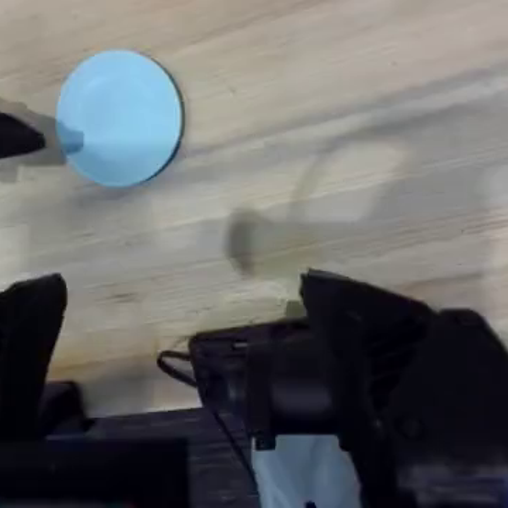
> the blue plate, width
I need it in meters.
approximately 0.117m
